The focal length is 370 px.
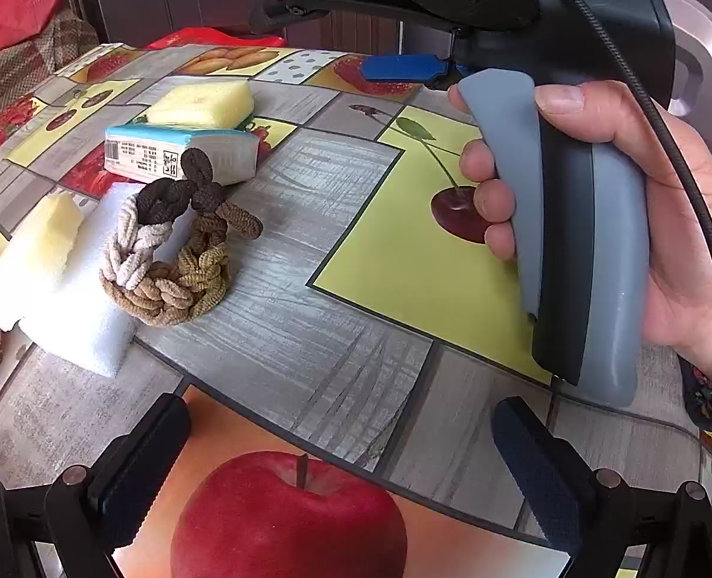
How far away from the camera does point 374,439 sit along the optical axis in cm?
10.7

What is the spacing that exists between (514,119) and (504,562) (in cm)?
14.3

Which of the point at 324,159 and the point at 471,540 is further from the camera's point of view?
the point at 324,159

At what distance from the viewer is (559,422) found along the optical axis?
0.11 metres

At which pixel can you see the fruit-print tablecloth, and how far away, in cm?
[287, 341], 12.6 cm

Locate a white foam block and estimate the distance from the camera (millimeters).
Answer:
[91,294], 114 millimeters

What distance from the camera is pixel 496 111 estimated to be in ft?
0.36

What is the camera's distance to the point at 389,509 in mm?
93

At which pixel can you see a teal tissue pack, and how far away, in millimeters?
(175,150), 132 millimeters

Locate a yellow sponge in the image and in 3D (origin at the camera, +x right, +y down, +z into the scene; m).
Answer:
(202, 102), at (-0.089, -0.111, 0.183)

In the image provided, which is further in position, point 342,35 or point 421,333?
point 342,35

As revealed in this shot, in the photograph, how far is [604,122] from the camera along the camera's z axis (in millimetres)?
75

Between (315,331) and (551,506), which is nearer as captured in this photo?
(551,506)

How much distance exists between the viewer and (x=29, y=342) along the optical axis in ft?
0.39

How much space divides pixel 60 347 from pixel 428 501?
14.7 cm

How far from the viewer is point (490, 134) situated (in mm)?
114

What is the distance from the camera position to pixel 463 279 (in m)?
0.14

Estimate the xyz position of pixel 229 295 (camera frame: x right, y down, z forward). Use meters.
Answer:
(-0.050, 0.002, 0.138)

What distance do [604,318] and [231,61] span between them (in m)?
0.36

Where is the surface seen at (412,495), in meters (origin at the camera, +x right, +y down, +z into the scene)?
(0.018, 0.061, 0.096)

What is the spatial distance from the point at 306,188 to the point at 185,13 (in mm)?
793
